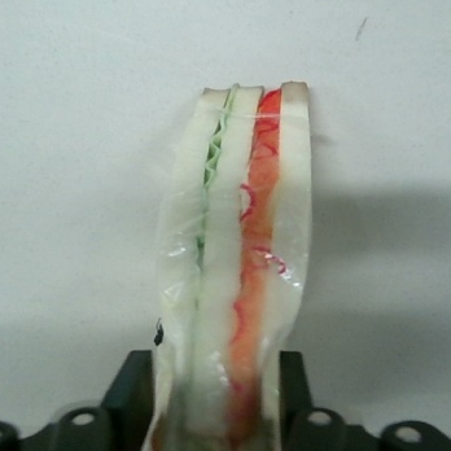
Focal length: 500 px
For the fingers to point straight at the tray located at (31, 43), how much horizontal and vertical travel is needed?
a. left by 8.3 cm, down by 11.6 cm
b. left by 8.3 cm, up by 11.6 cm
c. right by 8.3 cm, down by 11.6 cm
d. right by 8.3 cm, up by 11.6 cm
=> b
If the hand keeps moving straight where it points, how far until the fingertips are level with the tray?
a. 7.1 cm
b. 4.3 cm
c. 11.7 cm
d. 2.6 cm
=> a
